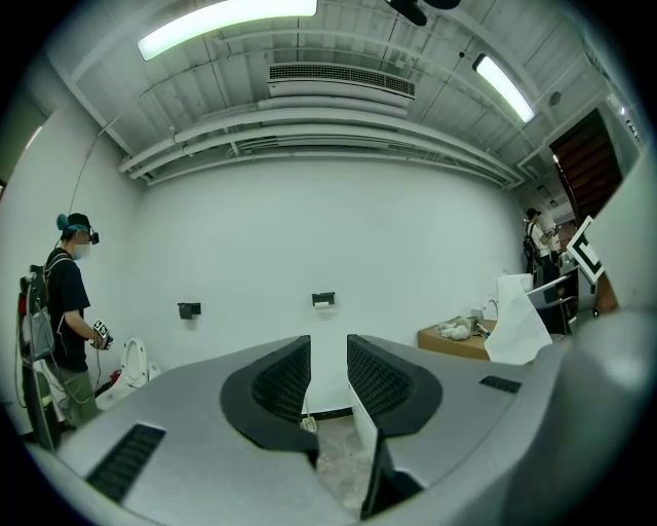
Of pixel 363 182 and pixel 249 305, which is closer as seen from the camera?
pixel 249 305

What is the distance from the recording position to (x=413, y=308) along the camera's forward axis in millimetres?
1341

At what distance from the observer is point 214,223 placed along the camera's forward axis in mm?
1299

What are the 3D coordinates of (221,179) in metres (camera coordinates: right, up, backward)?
(-1.210, 0.913, -1.402)

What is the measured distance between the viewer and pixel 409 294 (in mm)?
1361

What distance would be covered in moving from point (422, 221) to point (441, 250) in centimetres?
38.9

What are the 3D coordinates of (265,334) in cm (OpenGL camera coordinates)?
(-53.6, -61.1, -116.5)

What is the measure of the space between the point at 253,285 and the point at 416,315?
1520 mm

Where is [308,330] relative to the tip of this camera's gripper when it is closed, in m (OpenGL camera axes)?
(-0.184, -0.519, -1.100)

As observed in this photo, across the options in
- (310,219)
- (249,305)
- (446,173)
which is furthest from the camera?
(446,173)

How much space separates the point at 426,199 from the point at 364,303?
144.3cm

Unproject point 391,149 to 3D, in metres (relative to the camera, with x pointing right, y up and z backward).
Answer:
(0.799, 1.448, -1.677)

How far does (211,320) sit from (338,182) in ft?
5.921

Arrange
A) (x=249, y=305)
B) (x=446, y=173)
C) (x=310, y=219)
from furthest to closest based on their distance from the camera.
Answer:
(x=446, y=173) → (x=310, y=219) → (x=249, y=305)

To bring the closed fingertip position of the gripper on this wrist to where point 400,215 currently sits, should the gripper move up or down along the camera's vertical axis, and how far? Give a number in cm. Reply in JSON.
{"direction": "up", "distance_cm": 54.0}

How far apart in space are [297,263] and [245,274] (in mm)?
461

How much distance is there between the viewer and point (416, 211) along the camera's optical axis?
1.564m

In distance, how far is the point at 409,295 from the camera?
53.51 inches

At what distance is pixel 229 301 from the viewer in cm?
118.2

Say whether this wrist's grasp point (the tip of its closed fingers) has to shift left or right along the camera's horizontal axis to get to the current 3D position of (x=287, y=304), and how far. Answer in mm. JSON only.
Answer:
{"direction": "left", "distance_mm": 355}

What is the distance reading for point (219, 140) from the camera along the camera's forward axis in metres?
1.090

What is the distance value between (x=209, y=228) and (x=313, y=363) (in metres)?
1.576

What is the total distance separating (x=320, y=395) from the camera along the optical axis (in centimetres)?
110.6

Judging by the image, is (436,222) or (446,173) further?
(446,173)

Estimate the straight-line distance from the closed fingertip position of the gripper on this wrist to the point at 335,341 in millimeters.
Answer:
1269

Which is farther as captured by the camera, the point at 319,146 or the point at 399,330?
the point at 319,146

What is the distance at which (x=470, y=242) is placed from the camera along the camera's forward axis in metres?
1.595
